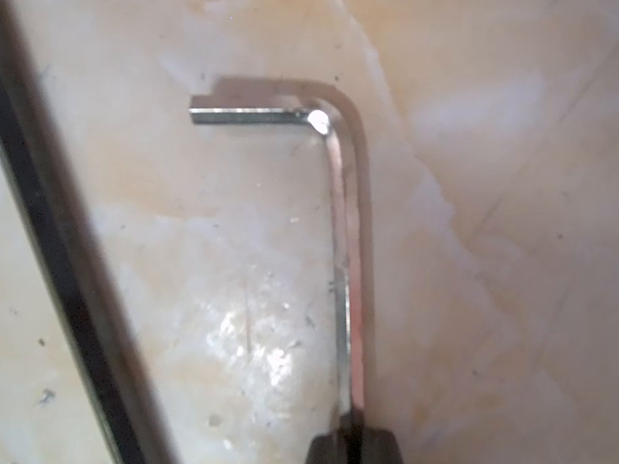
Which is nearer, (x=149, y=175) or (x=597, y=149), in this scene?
(x=597, y=149)

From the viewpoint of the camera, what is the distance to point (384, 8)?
0.258ft

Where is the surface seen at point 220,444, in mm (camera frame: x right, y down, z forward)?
(-19, 43, 102)

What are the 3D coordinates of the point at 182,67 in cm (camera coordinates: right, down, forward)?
(-2.4, -3.0, 8.9)

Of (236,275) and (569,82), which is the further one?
(236,275)

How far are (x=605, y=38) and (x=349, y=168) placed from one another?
0.05 meters

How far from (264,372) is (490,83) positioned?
7.0cm

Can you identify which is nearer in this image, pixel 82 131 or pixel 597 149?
pixel 597 149

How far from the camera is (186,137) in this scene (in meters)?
0.09

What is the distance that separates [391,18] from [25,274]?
9.3 cm

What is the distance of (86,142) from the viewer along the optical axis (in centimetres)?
9.7

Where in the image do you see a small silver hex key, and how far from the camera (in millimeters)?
[345, 264], 89 millimeters

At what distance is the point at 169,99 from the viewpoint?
3.59 inches

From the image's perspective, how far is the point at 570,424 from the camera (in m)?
0.08

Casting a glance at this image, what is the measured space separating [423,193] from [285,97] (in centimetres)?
3.1

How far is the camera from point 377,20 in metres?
0.08

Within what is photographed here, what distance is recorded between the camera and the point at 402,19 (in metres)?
0.08

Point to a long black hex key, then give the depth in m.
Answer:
(37, 207), 0.098 m

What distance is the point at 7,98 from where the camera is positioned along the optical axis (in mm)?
95
